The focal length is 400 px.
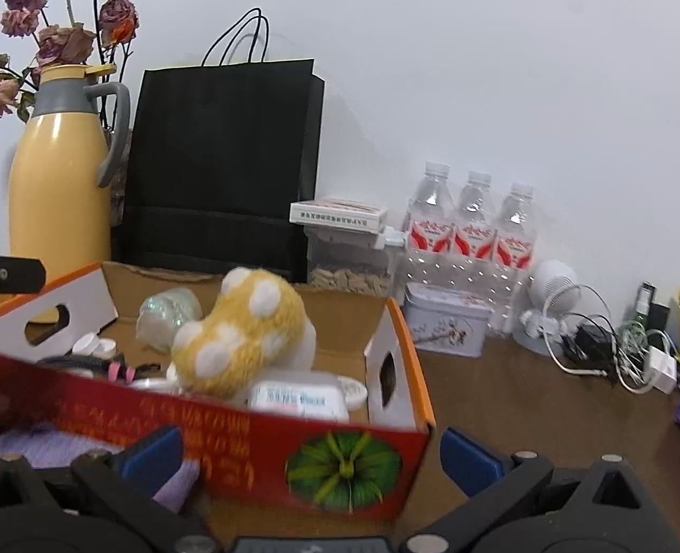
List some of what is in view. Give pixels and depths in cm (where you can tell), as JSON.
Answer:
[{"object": "purple cloth", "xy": [62, 463]}, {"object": "cardboard box", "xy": [227, 431], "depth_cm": 17.5}, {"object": "yellow plush toy", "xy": [238, 340], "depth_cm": 23.8}, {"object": "white packet", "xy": [297, 400], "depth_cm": 22.8}]

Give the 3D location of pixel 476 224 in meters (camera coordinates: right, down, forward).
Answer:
(0.182, -0.074, 0.508)

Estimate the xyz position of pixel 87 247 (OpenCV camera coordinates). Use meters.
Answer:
(-0.288, -0.043, 0.390)

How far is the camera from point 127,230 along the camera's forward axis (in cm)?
49.3

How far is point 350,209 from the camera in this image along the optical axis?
0.426 meters

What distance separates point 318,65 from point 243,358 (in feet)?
1.537

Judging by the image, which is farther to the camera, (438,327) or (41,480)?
(438,327)

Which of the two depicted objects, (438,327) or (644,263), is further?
(644,263)

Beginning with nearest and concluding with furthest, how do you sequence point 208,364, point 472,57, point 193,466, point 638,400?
point 193,466, point 208,364, point 638,400, point 472,57

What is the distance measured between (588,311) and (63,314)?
695 millimetres

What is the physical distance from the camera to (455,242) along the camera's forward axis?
1.690ft

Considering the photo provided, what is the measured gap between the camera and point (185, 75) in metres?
0.453

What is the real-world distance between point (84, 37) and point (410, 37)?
1.467ft

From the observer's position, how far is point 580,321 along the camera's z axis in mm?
530

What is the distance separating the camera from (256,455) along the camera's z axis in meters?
0.178

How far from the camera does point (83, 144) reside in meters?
0.363

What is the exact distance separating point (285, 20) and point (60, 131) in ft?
1.191

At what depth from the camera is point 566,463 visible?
262mm
